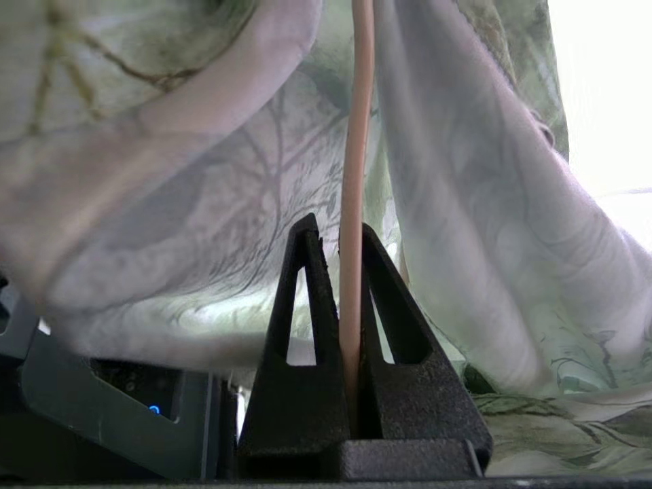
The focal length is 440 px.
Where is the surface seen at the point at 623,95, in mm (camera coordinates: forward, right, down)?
(428, 281, -141)

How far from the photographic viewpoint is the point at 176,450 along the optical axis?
1.264 feet

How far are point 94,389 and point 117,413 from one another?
3.3cm

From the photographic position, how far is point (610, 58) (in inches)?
18.03

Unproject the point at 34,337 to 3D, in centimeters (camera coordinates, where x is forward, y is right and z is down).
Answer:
(24.5, -17.2, 5.5)

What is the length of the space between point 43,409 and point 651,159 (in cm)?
49.5

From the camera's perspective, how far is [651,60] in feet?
1.44

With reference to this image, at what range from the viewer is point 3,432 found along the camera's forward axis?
0.25m

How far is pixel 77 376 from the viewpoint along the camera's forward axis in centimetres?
27.3

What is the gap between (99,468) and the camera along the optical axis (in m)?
0.31

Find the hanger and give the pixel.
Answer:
[354,136]

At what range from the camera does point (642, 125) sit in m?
0.41

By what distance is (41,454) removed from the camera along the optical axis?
0.28 meters

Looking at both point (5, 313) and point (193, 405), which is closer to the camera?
point (5, 313)

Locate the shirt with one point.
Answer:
(133, 204)

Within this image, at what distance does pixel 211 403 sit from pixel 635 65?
1.815 ft

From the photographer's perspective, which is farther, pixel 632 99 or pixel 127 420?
pixel 632 99

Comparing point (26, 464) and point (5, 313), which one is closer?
point (5, 313)

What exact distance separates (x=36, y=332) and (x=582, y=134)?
1.558ft
